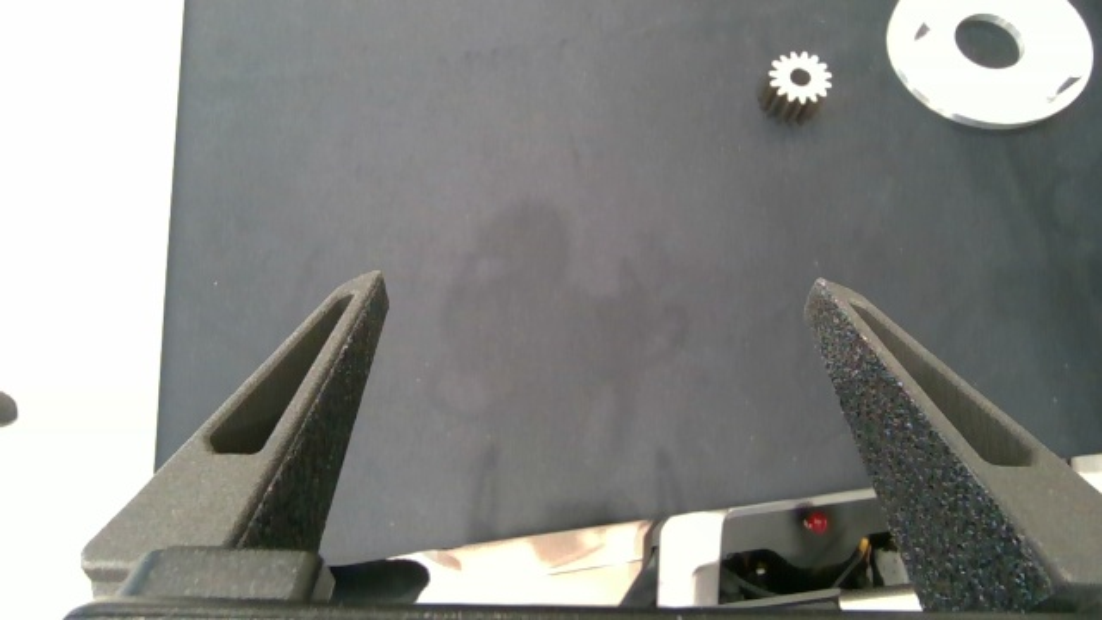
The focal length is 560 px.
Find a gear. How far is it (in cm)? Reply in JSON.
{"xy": [798, 83], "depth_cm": 39.5}
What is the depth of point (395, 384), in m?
0.361
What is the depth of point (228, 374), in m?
0.363
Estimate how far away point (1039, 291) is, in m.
0.369
